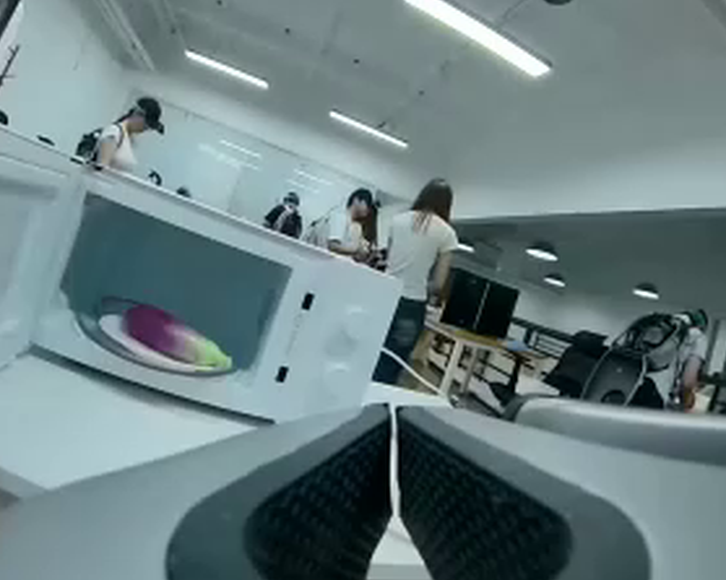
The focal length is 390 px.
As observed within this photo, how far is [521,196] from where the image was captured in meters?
4.019

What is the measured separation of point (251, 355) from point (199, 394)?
0.083m

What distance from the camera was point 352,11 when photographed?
3646 mm

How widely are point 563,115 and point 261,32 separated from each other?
4.166 meters

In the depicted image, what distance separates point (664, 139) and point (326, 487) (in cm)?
358.7

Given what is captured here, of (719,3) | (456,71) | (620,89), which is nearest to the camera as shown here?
(719,3)

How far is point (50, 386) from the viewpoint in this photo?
1.289 feet

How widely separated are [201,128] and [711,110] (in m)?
5.901

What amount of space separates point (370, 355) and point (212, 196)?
16.969ft

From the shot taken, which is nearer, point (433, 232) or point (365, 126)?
point (433, 232)

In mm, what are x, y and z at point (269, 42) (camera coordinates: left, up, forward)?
(1423, 3523, 4894)

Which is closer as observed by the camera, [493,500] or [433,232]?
[493,500]

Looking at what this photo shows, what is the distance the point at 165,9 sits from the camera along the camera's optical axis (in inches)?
165.97

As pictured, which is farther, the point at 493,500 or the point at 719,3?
the point at 719,3

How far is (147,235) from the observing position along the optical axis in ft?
1.605

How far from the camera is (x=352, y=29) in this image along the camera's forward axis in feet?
13.077

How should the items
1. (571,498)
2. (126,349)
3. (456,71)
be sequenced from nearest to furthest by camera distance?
(571,498)
(126,349)
(456,71)

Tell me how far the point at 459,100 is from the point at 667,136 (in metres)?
2.737

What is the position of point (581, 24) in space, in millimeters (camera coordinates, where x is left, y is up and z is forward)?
(-1842, 2171, 2507)

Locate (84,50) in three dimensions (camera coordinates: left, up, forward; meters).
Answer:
(3.529, 2.780, 3.728)

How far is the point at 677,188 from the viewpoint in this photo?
233.6cm

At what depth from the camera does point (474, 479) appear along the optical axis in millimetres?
82

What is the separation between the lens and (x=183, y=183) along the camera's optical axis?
16.426 feet
